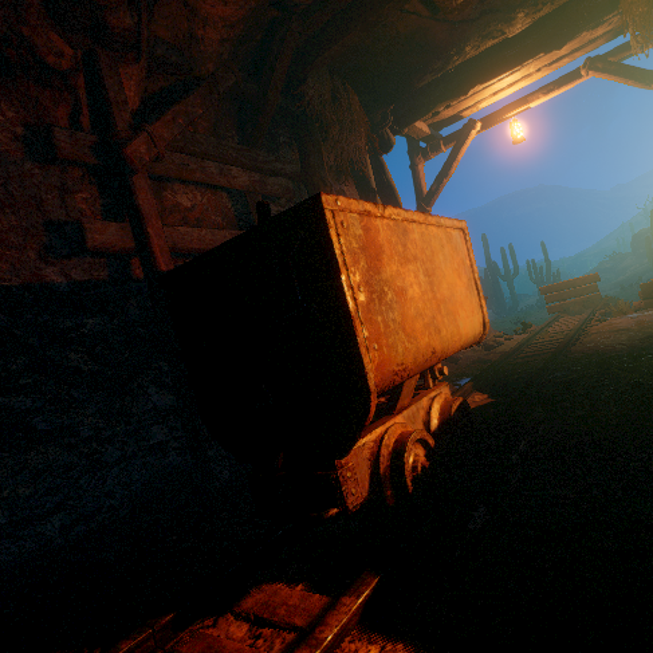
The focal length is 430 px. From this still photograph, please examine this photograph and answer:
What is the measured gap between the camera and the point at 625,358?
3821mm

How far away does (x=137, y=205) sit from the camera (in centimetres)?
365

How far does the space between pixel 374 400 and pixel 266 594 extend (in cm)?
96

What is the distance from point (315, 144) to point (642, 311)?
19.9 feet

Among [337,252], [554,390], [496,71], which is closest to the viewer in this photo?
[337,252]

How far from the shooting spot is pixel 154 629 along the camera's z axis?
4.96 ft

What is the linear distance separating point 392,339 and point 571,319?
831cm

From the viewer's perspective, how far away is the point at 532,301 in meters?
36.0

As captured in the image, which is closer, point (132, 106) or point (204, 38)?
point (132, 106)

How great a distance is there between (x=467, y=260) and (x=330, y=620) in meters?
2.05

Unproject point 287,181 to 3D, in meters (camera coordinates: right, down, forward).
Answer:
(-0.46, -1.76, 5.51)

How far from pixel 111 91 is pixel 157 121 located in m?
0.37

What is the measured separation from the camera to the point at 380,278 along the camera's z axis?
171cm

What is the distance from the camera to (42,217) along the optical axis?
3.61 meters

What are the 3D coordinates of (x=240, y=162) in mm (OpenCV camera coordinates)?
(-922, -1768, 4948)

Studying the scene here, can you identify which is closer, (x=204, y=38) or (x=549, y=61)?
(x=204, y=38)

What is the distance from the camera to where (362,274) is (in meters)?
1.61

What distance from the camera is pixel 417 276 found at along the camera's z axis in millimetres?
1988

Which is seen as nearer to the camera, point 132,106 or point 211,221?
point 132,106

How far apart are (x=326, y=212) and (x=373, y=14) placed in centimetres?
424

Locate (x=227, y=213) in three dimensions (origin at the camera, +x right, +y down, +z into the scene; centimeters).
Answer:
(-113, -128, 519)

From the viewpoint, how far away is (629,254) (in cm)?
3459

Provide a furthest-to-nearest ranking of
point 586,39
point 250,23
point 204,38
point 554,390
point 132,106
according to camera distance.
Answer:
1. point 586,39
2. point 250,23
3. point 204,38
4. point 132,106
5. point 554,390
